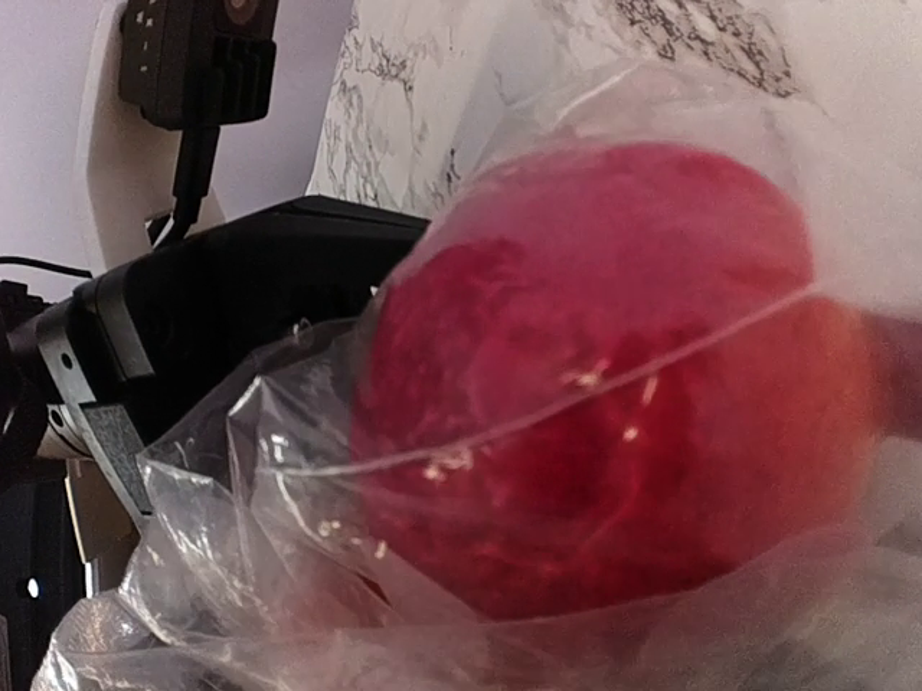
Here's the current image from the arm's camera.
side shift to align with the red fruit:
Right: 16 millimetres.
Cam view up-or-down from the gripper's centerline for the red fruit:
Up.
